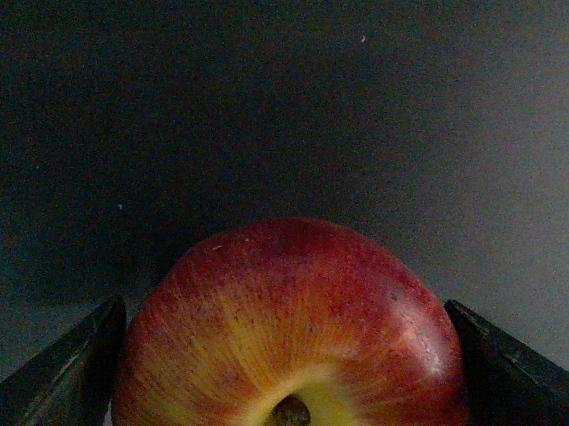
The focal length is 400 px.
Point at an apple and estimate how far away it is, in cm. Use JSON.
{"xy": [290, 318], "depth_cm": 7.2}
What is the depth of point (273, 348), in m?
0.072
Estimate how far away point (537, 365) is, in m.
0.073
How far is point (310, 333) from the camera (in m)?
0.072
